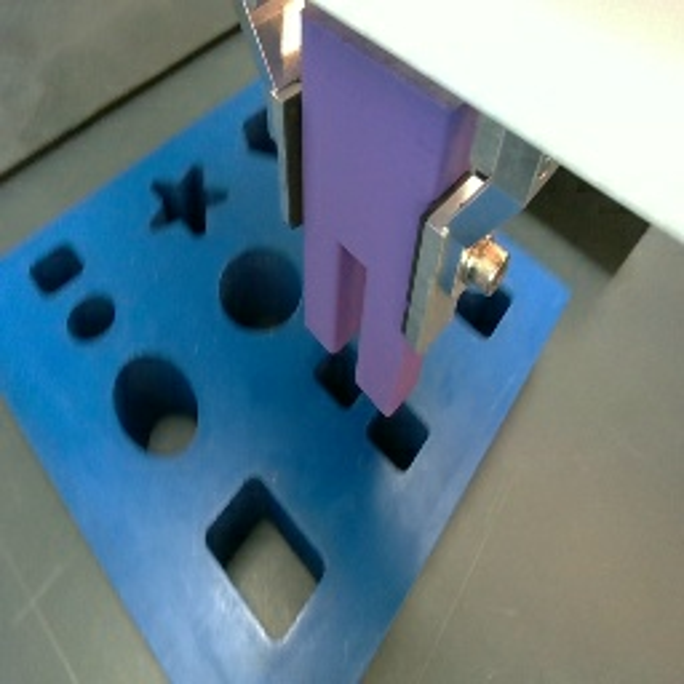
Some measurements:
The board near (161, 508) closer than 0.11 meters to the lens?
1: Yes
2: No
2
what is distance of the spot at (575, 661) to the camera
1: 0.629 meters
2: 0.199 meters
3: 0.353 meters
2
I need to know which is nearer the camera, the spot at (102, 442) or the spot at (586, 506).
1: the spot at (586, 506)
2: the spot at (102, 442)
2
